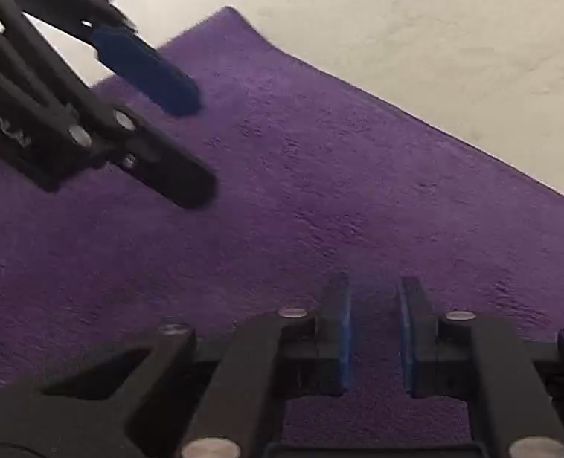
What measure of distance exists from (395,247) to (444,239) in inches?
0.67

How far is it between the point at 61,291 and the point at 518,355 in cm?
16.3

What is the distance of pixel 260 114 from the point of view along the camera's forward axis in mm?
240

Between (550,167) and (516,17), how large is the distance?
12.5 cm

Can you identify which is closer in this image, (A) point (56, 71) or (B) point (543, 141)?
(A) point (56, 71)

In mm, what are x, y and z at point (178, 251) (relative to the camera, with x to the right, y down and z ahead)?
(-37, 8, 197)

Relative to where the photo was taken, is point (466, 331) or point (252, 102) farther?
point (252, 102)

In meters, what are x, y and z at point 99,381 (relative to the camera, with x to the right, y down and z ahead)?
(-0.028, 0.023, 0.079)

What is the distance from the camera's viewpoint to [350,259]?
0.598 ft

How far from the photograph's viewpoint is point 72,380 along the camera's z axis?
77mm

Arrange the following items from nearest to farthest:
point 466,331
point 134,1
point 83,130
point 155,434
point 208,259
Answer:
point 155,434
point 466,331
point 83,130
point 208,259
point 134,1

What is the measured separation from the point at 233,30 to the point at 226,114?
0.238 ft

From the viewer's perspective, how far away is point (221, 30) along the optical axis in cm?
29.0

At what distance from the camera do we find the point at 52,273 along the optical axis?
0.199 meters

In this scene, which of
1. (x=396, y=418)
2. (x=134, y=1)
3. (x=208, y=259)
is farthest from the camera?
(x=134, y=1)

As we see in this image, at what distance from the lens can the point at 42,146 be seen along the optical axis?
15.4cm

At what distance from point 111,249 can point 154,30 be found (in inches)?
6.76

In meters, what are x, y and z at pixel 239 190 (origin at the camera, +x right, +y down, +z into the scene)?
(-0.016, -0.014, 0.211)

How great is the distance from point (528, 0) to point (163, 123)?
0.222m

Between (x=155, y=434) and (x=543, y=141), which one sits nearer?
(x=155, y=434)

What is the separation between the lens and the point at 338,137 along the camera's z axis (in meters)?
0.223

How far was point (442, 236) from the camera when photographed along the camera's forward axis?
18.2 centimetres

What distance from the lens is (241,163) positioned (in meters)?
0.222
